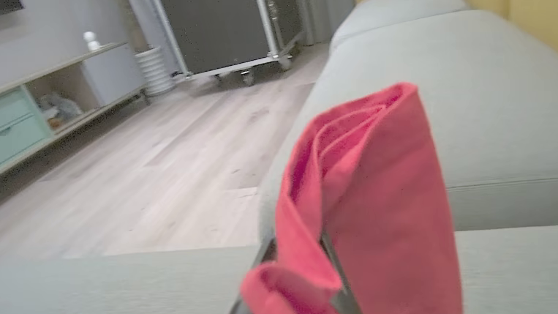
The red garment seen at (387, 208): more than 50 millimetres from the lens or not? yes
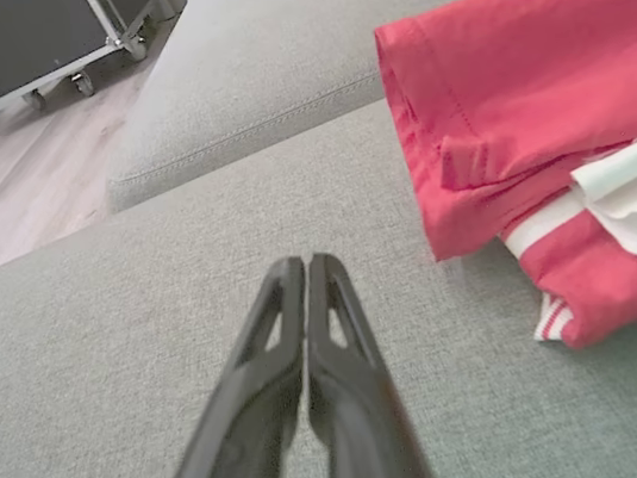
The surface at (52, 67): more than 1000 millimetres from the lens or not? yes
